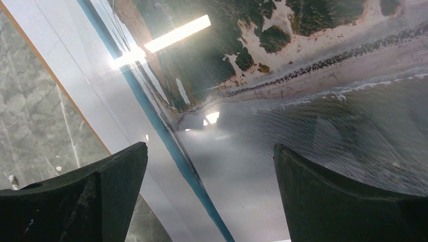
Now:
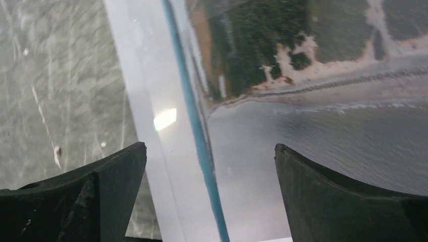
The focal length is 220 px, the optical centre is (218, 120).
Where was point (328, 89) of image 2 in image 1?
[320, 70]
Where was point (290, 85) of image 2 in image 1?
[267, 74]
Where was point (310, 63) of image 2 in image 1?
[289, 39]
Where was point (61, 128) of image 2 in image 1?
[7, 156]
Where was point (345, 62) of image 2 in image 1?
[341, 28]
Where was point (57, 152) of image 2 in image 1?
[13, 181]
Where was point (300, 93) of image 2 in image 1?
[281, 80]
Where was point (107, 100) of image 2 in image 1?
[47, 119]
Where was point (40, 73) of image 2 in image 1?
out of view
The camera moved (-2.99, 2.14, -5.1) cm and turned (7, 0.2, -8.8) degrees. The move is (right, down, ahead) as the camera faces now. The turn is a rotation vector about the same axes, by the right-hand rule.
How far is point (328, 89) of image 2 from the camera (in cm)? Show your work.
Match in image 1: (320, 70)
Lens distortion: small
With the camera's turn undone = (320, 70) rotated by (-7, -0.2, 8.8) degrees = (322, 113)
Disparity in y = 113 - 89 = 24 px
Pixels from centre = 113 - 120 = -7 px
Depth = (focal length * move down - pixels from centre * move ahead) / disparity = (220 * 2.14 - (-7) * (-5.1)) / 24 = (470.8 - 35.7) / 24 = 435.1 / 24 = 18.1 cm
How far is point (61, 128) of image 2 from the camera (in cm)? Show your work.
Match in image 1: (7, 156)
Lens distortion: small
With the camera's turn undone = (7, 156) rotated by (-7, -0.2, 8.8) degrees = (-4, 150)
Disparity in x = -4 - 61 = -65 px
Pixels from centre = -4 - 218 = -222 px
Depth = (focal length * move right - pixels from centre * move ahead) / disparity = (220 * (-2.99) - (-222) * (-5.1)) / (-65) = (-657.8 - 1132.2) / (-65) = -1790 / (-65) = 27.5 cm
